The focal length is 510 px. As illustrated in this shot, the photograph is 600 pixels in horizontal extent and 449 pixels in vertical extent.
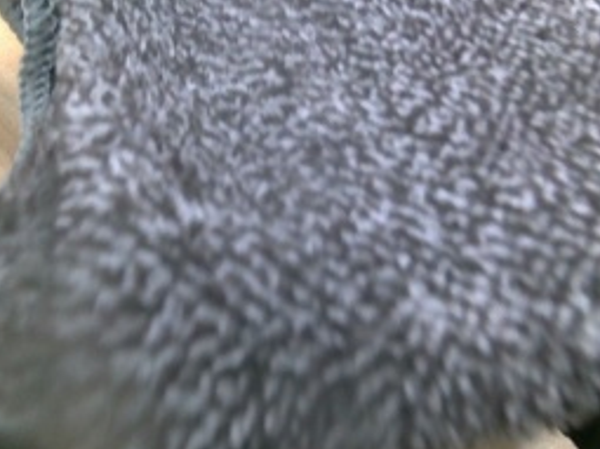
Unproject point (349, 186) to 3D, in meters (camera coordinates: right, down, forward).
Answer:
(0.005, -0.004, 0.055)

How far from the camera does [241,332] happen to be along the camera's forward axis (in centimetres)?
4.4

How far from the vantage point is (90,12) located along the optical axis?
6.0cm

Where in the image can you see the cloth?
(363, 215)

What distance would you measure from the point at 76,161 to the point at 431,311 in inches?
1.41

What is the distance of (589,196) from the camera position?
2.08 inches

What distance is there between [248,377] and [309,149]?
0.083ft

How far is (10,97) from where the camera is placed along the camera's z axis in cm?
13.3

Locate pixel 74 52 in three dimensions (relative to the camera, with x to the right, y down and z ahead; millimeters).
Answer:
(-26, -19, 56)

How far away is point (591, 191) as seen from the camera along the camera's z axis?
53 millimetres

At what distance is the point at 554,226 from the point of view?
0.166 feet

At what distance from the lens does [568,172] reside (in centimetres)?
5.4

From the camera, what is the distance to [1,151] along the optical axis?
0.125 m
